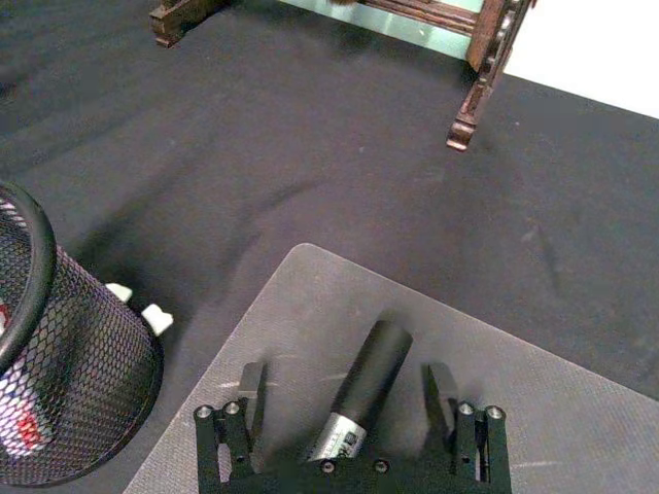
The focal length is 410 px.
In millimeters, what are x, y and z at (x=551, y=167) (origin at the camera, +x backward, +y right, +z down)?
(-258, 144, -51)

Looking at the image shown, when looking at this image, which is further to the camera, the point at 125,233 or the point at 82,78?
the point at 82,78

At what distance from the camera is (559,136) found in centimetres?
27.3

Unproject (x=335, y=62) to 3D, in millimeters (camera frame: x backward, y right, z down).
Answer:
(-318, 6, -146)

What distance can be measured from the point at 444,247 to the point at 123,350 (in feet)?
0.54

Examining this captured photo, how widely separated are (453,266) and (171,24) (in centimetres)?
28.9

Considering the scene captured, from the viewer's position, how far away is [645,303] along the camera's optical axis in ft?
0.68

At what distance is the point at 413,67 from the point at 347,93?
0.06 m

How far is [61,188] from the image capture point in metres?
0.25

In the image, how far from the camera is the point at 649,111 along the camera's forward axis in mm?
281

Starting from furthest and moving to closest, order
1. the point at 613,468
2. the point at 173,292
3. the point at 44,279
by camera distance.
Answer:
the point at 173,292 > the point at 613,468 > the point at 44,279

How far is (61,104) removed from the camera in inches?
11.43

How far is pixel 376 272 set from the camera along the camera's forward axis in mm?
218

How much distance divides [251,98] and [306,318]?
177 millimetres

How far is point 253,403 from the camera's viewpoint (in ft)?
0.47

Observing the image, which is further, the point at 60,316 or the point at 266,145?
the point at 266,145

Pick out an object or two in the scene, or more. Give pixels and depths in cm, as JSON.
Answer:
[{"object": "marker", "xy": [370, 384], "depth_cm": 17.0}]

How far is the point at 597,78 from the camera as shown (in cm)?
28.3
